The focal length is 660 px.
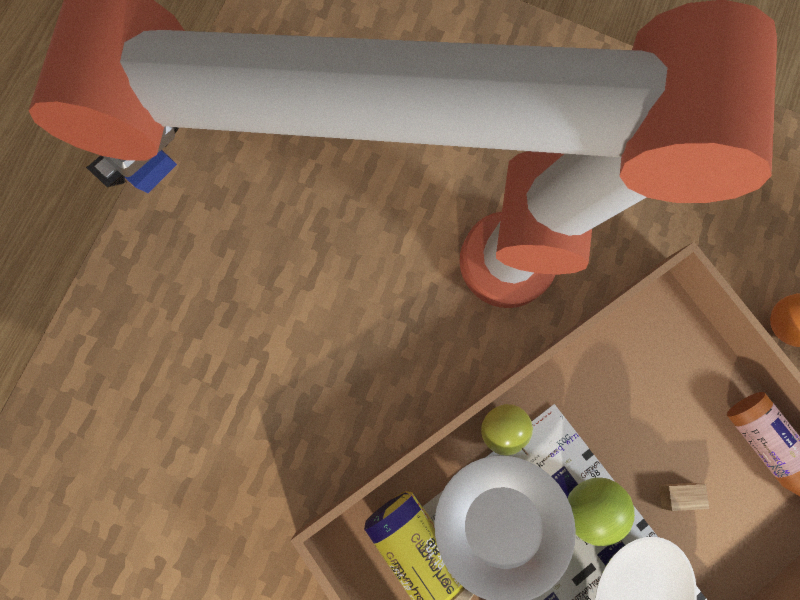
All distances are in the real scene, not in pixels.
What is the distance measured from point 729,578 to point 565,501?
0.840 ft

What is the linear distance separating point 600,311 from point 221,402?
1.562 ft

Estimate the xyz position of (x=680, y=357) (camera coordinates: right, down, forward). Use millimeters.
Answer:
(368, 75, 867)

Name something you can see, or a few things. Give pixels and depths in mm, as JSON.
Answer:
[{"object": "block", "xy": [683, 496], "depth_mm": 802}]

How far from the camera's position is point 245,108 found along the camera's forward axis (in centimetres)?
48.8

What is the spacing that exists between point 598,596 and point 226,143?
2.372ft

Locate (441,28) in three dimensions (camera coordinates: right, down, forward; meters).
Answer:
(0.060, -0.390, 0.949)

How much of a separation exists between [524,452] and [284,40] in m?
0.529

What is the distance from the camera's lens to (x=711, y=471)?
839mm

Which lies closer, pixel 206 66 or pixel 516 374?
pixel 206 66

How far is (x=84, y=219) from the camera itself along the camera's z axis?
4.836ft

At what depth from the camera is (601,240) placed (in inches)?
35.34

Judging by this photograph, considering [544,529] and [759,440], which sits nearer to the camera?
[544,529]

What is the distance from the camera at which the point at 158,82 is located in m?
0.489

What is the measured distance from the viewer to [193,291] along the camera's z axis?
2.766ft

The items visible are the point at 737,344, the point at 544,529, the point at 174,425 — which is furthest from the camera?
the point at 737,344

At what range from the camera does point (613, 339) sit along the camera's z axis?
34.10 inches

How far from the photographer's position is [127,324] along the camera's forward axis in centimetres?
82.8
